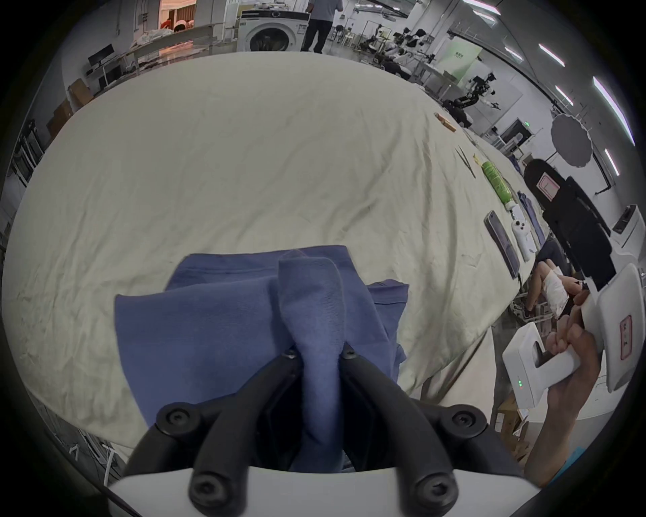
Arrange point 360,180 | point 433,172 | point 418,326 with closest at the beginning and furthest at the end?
1. point 418,326
2. point 360,180
3. point 433,172

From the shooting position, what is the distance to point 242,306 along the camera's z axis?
0.324 feet

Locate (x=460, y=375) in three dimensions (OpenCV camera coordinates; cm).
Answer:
(25.1, 21.5, 24.7)

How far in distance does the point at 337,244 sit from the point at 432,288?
135 mm

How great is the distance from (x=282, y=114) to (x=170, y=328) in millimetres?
332

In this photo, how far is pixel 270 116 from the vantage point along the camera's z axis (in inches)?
9.68

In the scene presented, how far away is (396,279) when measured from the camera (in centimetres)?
20.4

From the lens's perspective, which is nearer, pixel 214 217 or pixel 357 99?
pixel 214 217

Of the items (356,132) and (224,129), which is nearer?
(224,129)

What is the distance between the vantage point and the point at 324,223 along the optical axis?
20.4cm

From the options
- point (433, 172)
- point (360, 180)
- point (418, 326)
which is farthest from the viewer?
point (433, 172)

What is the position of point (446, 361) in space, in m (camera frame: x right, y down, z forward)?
(0.157, 0.131, 0.188)

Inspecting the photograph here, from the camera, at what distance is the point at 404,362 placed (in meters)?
0.18

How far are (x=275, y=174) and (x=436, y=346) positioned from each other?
0.29 meters

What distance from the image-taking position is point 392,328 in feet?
0.57

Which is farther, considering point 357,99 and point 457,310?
point 357,99

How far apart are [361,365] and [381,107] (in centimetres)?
52.9

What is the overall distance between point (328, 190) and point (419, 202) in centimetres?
14.8

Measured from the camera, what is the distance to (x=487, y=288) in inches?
9.84

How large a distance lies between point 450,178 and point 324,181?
0.30m

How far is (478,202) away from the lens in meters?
0.34

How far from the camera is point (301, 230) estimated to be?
0.19 meters

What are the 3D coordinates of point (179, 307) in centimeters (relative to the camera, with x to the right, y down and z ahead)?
(-8.9, 3.0, 9.3)
